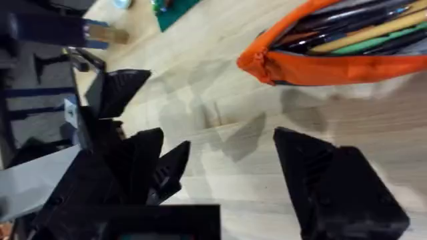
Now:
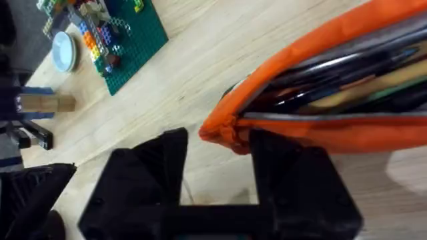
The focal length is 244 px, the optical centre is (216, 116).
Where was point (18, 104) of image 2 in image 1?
[85, 32]
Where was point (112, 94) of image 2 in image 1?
[162, 31]
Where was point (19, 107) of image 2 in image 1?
[87, 34]
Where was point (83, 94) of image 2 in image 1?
[136, 29]
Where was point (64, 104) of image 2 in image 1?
[120, 37]
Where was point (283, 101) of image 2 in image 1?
[302, 42]
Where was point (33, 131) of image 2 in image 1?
[89, 59]
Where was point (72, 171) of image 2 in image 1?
[146, 75]
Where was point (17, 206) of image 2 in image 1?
[112, 94]
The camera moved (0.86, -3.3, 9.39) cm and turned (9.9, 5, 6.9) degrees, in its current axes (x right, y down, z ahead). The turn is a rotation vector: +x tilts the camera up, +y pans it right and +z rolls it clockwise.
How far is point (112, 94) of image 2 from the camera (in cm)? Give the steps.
Match in image 1: (162, 31)
Lens distortion: small
With the camera's turn undone = (162, 31) rotated by (-9.9, -5, -6.9) degrees = (135, 83)
Parallax in x = 135 - 112 = 23 px
Pixels from centre = 135 - 216 = -81 px
Depth = (focal length · move right - pixels from centre · move ahead) / parallax = (244 · 0.86 - (-81) · 9.39) / 23 = (209.84 - (-760.59)) / 23 = 970.43 / 23 = 42.2 cm
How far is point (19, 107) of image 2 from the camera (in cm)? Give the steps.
Match in image 1: (87, 34)
Lens distortion: small
With the camera's turn undone = (87, 34) rotated by (-9.9, -5, -6.9) degrees = (57, 93)
Parallax in x = 57 - 19 = 38 px
Pixels from centre = 57 - 216 = -159 px
Depth = (focal length · move right - pixels from centre · move ahead) / parallax = (244 · 0.86 - (-159) · 9.39) / 38 = (209.84 - (-1493.01)) / 38 = 1702.85 / 38 = 44.8 cm
